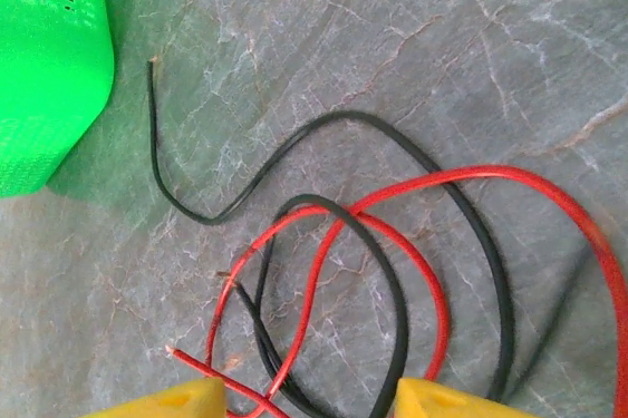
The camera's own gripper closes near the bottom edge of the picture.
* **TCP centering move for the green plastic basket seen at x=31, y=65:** Left: 15 centimetres, up: 5 centimetres
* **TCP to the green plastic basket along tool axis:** 18 centimetres
